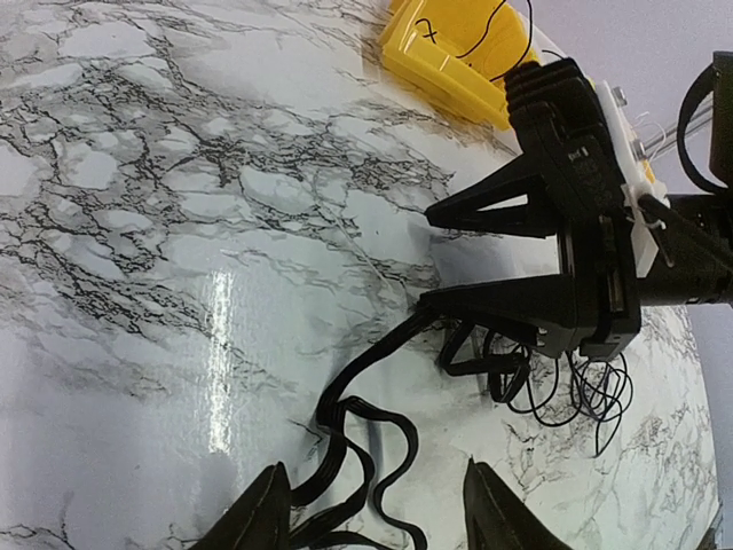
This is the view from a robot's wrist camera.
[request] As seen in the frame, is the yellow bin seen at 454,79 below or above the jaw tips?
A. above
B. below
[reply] A
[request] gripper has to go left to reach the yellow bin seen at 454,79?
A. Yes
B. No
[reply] B
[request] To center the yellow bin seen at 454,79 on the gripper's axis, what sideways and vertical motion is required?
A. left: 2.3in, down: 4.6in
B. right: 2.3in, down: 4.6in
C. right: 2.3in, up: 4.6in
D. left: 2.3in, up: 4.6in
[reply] C
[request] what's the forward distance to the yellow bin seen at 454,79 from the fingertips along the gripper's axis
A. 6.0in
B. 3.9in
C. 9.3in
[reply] C
